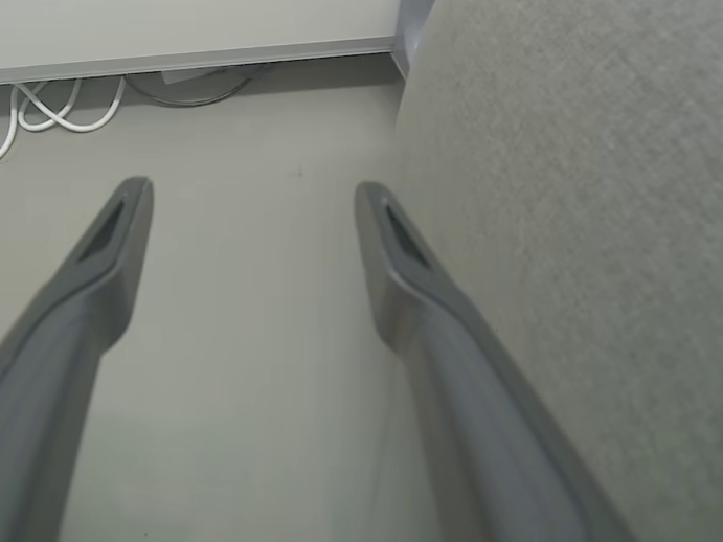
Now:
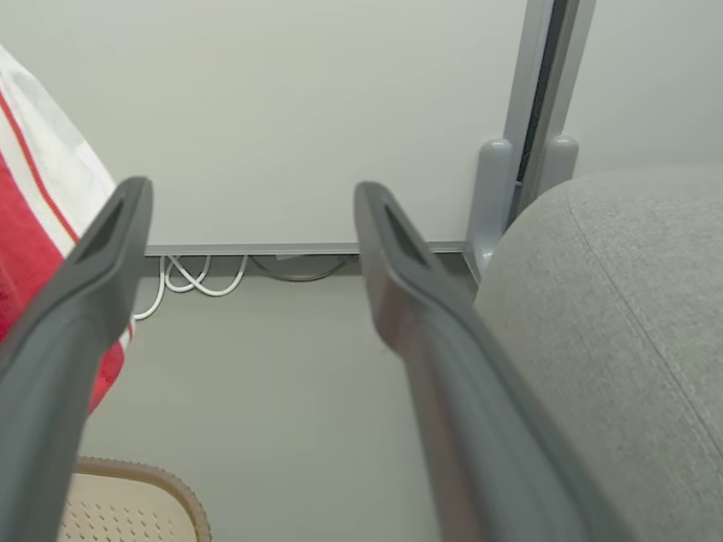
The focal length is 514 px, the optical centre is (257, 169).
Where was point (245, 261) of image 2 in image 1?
[122, 84]
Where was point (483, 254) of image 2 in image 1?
[414, 45]
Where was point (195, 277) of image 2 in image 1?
[56, 111]
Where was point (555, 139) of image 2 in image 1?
out of view
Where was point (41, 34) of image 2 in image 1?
out of view
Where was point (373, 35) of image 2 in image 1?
out of view
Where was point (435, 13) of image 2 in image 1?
out of view
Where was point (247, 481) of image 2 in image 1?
[119, 350]
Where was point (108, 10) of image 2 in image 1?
out of view
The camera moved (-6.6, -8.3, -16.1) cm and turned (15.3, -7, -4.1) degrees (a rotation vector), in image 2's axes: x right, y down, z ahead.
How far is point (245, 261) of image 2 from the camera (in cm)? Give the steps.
In image 1: (122, 84)
Lens distortion: small
Corrected for the turn = (122, 84) rotated by (-15.3, 7, 4.1) degrees = (190, 216)
Disparity in x = 190 - 245 = -55 px
Pixels from centre = 190 - 257 = -67 px
Depth = (focal length * move right - pixels from centre * move ahead) / disparity = (514 * (-6.6) - (-67) * (-16.1)) / (-55) = (-3392.4 - 1078.7) / (-55) = -4471.1 / (-55) = 81.3 cm
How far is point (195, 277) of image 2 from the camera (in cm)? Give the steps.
In image 1: (56, 111)
Lens distortion: small
Corrected for the turn = (56, 111) rotated by (-15.3, 7, 4.1) degrees = (125, 237)
Disparity in x = 125 - 195 = -70 px
Pixels from centre = 125 - 257 = -132 px
Depth = (focal length * move right - pixels from centre * move ahead) / disparity = (514 * (-6.6) - (-132) * (-16.1)) / (-70) = (-3392.4 - 2125.2) / (-70) = -5517.6 / (-70) = 78.8 cm
